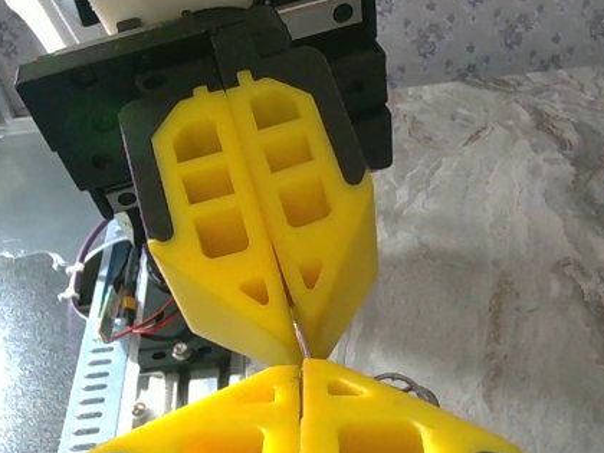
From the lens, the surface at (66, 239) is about 21 in away.
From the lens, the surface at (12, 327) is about 18 in away.
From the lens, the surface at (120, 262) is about 20 in away.
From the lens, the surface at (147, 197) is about 5 in away.
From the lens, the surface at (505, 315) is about 17 in away.
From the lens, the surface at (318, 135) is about 5 in away.
